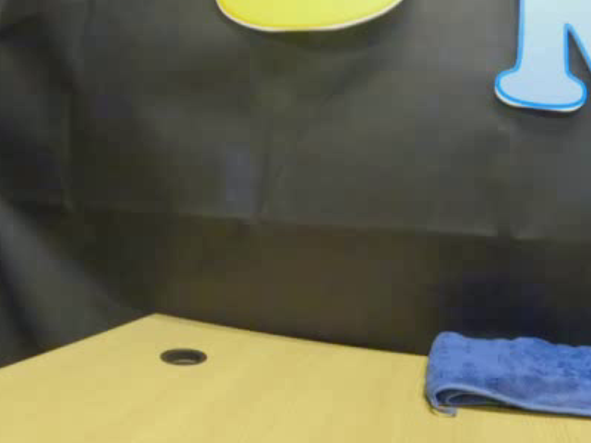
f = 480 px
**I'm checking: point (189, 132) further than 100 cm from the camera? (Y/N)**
N

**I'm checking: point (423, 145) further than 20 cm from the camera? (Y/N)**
Y

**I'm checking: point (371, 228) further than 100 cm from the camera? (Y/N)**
N

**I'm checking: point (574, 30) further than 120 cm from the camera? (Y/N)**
N

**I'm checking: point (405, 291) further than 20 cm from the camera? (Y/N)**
Y

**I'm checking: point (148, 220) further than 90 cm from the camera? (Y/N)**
N

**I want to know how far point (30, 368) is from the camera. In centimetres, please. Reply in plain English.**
45 cm.

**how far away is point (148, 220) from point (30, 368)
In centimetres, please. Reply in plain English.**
~32 cm

